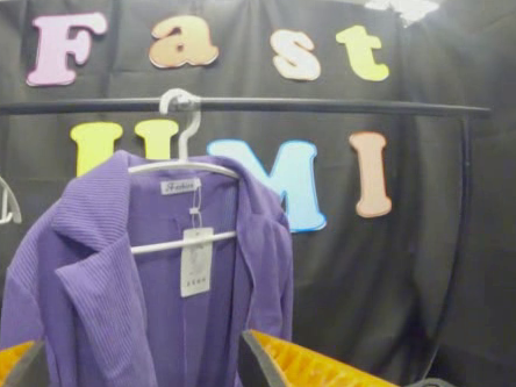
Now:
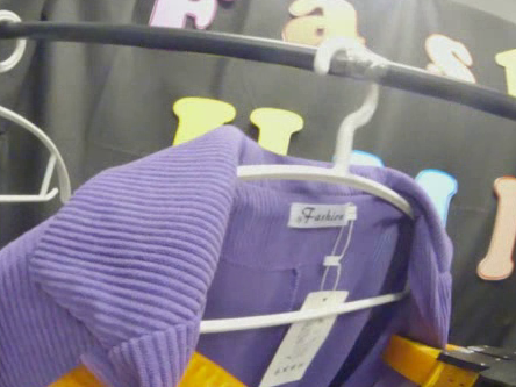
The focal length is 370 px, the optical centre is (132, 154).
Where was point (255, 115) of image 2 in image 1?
[138, 128]
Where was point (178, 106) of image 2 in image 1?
[75, 133]
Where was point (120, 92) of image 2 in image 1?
[23, 132]
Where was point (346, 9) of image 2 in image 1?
[200, 25]
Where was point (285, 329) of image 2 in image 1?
[179, 253]
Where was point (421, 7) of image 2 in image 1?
[265, 8]
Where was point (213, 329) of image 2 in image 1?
[138, 251]
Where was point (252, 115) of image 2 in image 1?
[136, 128]
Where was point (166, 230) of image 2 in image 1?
[108, 198]
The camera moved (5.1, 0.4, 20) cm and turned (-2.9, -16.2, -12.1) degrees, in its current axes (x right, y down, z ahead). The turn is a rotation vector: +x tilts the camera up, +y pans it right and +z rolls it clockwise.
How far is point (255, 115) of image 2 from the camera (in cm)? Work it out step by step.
Match in image 1: (138, 128)
Lens distortion: too large to triangulate
Depth by eye ≈ 91.4 cm
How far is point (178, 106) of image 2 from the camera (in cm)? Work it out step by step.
Match in image 1: (75, 133)
Lens distortion: too large to triangulate
Depth by eye ≈ 98.9 cm
